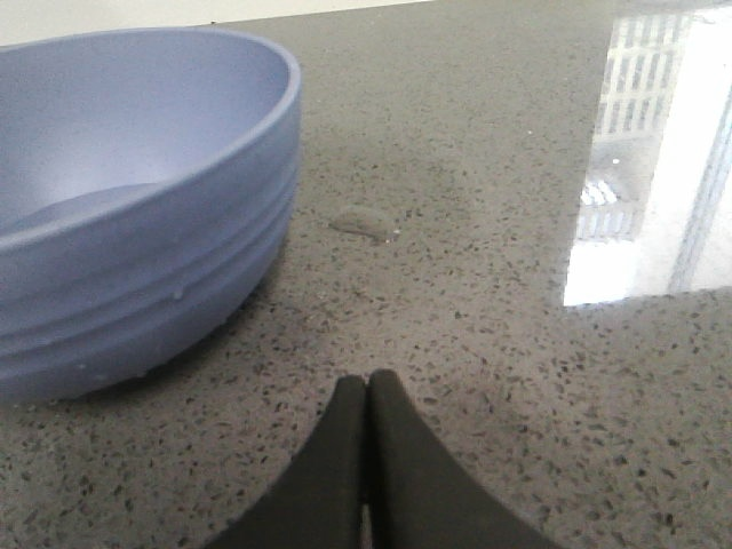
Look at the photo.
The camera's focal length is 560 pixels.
How far is it from the fingertips to the light blue bowl located at (151,140)? No need to be exact. Reply in plain English.
=> Distance from the fingertips to the light blue bowl located at (151,140): 0.16 m.
